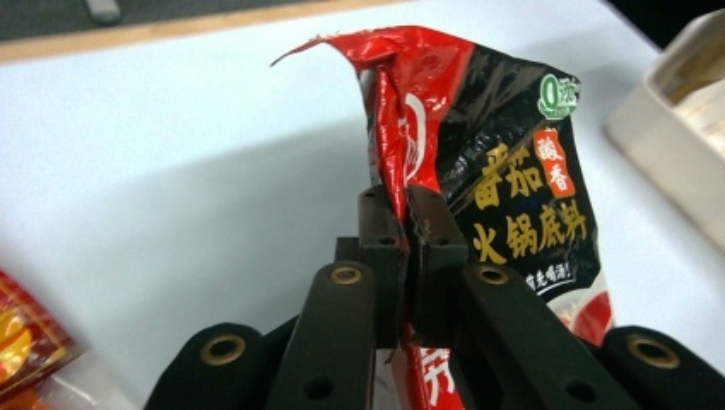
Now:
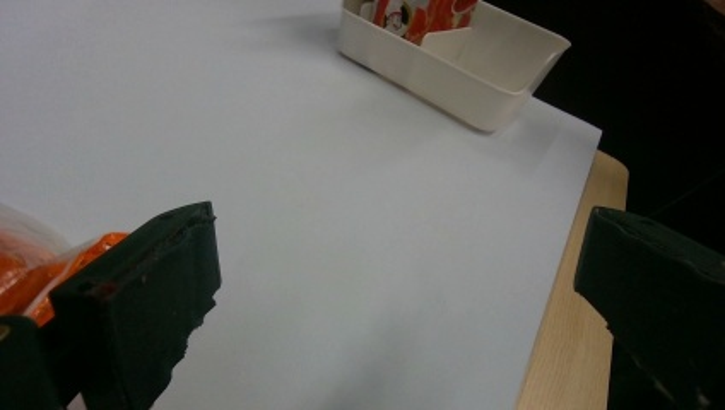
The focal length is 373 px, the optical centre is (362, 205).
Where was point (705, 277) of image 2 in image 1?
on the gripper
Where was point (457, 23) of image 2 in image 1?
out of view
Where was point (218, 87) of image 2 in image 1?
hidden
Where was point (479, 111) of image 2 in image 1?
out of view
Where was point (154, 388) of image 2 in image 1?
on the gripper
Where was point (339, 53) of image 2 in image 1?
[603, 131]
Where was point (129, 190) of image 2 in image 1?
out of view
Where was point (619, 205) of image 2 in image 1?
out of view
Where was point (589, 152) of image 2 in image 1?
out of view
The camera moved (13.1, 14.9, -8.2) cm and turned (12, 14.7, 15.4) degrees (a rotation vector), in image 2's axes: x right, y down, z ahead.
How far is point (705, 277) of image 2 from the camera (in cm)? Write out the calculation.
In image 1: it moves with the camera, so can't triangulate
Estimated depth ≈ 5.9 cm
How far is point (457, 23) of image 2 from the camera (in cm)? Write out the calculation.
In image 1: out of view, so can't triangulate
Estimated depth ≈ 43.2 cm
